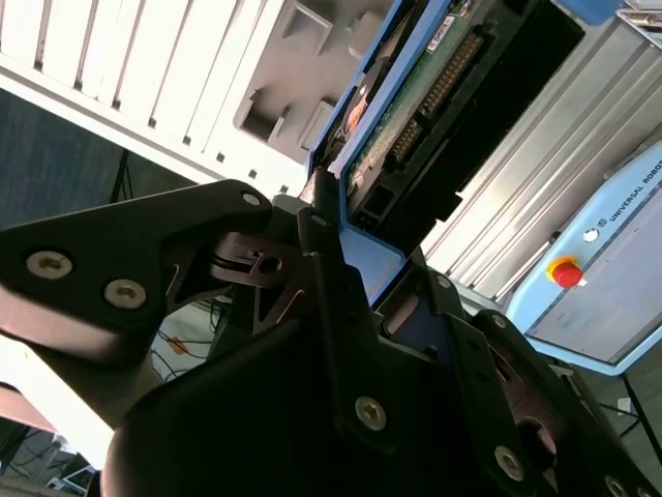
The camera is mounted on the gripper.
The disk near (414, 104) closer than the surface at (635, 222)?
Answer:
Yes.
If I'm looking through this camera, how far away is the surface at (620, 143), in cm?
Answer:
44.1 cm, roughly.
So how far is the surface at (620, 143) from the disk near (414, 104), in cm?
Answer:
The distance is about 43.6 cm.
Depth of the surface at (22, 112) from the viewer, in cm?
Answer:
Looks like 124.6 cm.
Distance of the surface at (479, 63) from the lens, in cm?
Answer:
It's 11.2 cm away.
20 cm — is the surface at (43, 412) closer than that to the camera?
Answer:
Yes.
